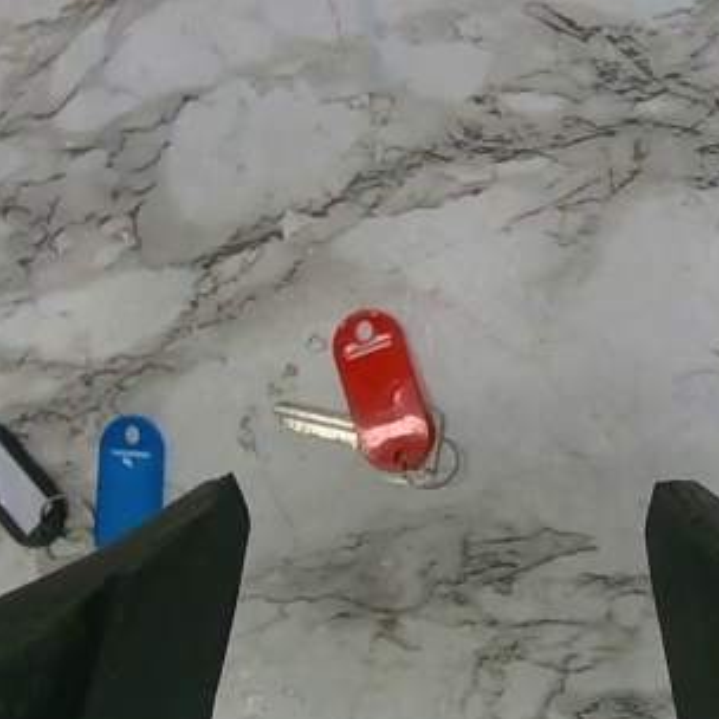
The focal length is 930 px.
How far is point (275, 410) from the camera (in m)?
0.28
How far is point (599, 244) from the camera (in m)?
0.26
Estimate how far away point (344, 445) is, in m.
0.28
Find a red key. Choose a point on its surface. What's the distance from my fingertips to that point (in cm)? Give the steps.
Where the fingertips would meet: pixel (444, 495), depth ≈ 14.9 cm
Red key: pixel (384, 400), depth ≈ 27.3 cm
Forward = object depth - fingertip depth = 27.3 - 14.9 = 12.4 cm
Right of the fingertips ≈ -2.3 cm
Down from the fingertips ≈ -1.2 cm
Distance = √(forward² + right² + down²) = √(12.4² + (-2.3)² + (-1.2)²) = 12.7 cm
